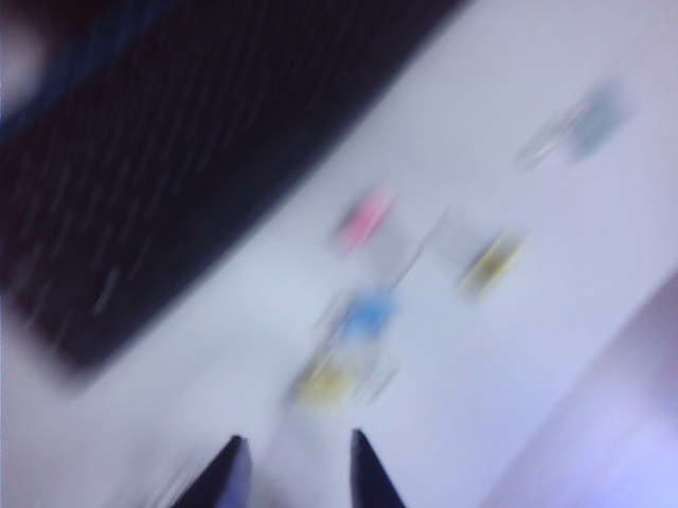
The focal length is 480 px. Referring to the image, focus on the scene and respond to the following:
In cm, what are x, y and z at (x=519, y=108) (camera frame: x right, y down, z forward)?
(11.3, -9.7, 31.7)

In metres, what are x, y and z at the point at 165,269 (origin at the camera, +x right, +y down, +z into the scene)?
(-0.098, 0.008, 0.260)

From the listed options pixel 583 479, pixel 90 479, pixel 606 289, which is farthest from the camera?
pixel 583 479

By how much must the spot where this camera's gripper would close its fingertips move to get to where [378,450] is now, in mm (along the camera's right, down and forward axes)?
(26, 66, 162)

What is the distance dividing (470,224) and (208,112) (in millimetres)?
170

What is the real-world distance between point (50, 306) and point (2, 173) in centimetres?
7.8

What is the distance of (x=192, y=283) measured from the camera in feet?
0.908

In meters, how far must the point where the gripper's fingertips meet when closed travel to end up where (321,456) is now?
0.174

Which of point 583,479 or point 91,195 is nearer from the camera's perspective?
point 91,195

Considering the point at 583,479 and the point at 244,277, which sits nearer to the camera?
the point at 244,277

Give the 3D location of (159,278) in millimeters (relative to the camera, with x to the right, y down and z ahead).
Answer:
(-101, 13, 259)

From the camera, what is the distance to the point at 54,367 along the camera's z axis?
0.836 ft

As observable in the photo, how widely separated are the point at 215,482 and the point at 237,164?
0.218m

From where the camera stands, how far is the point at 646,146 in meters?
0.314

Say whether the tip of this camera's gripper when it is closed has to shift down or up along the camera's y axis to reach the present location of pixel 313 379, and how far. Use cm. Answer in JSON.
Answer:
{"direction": "down", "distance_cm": 3.1}

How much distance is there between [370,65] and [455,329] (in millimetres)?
169

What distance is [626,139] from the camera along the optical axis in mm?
315

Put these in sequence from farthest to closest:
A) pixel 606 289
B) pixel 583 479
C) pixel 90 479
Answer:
1. pixel 583 479
2. pixel 606 289
3. pixel 90 479

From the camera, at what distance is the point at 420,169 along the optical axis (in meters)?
0.304

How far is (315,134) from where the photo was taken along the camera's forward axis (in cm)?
28.9

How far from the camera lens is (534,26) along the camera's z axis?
334 mm

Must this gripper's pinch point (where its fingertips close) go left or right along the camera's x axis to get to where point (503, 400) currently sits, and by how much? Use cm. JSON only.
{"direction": "right", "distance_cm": 9.6}

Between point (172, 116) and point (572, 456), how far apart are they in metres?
0.327

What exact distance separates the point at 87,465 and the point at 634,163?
0.364 metres

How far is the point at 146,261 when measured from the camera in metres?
0.258

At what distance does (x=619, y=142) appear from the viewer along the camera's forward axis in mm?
314

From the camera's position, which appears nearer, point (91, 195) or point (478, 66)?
point (91, 195)
